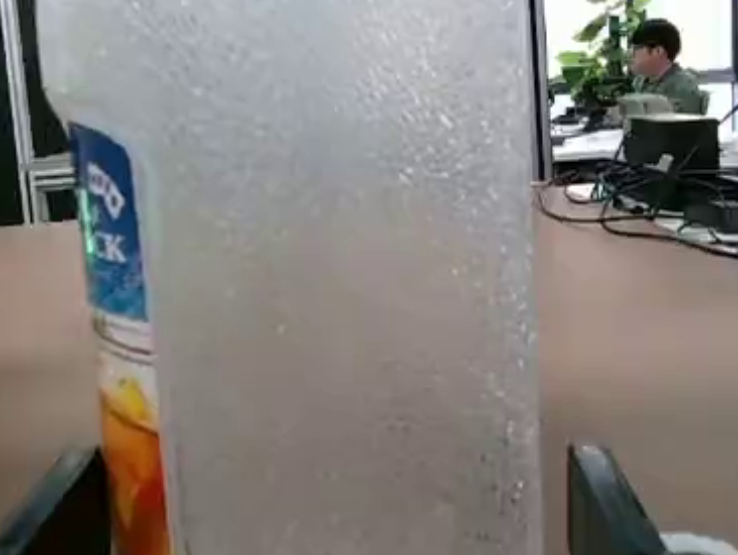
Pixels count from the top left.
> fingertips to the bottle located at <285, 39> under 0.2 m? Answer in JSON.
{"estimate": true}
